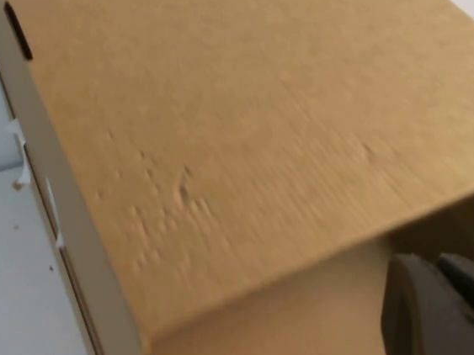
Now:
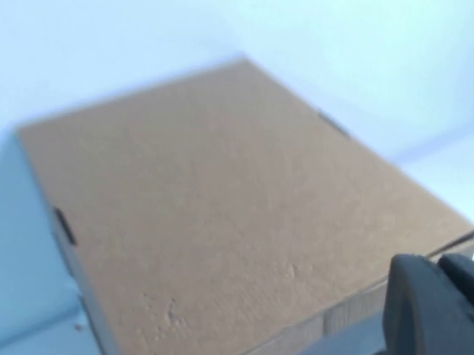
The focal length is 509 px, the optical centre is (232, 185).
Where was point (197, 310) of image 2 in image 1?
[225, 191]
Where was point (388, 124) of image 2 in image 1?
hidden
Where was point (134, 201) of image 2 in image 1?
[123, 12]
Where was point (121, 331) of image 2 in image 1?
[103, 206]
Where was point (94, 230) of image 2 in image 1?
[59, 43]
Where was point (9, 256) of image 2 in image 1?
out of view
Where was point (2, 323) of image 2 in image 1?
out of view
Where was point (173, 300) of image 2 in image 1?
[187, 171]
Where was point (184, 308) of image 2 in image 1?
[205, 185]
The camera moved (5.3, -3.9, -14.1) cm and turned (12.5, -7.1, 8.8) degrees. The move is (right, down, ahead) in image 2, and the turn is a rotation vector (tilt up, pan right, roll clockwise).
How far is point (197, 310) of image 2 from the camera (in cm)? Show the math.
Match in image 1: (225, 191)
Lens distortion: small
With the camera's turn undone = (225, 191) rotated by (-12.5, 7.1, -8.8) degrees = (299, 300)
Shift in x = 299 - 197 = 102 px
Pixels from centre = 299 - 232 = 67 px
Depth = (focal length * move right - pixels from centre * move ahead) / shift = (509 * 5.3 - 67 * (-14.1)) / 102 = (2697.7 - (-944.7)) / 102 = 3642.4 / 102 = 35.7 cm
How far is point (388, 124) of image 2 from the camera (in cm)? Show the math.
Match in image 1: hidden, so can't triangulate
Depth by eye ≈ 88.2 cm
